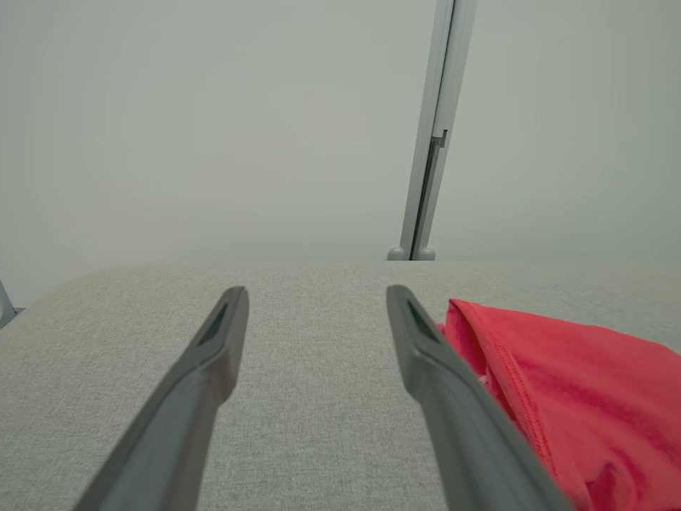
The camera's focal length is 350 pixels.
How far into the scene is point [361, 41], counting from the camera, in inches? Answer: Roughly 25.7 in from the viewpoint.
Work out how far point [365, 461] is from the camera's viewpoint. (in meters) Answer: I'd say 0.218 m.
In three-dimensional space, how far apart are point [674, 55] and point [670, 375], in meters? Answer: That's roughly 0.806 m.
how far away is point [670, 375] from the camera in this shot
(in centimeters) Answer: I'd say 24.1 cm.
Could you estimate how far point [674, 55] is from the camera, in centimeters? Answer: I'd say 70.2 cm.
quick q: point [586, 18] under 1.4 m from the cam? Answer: yep
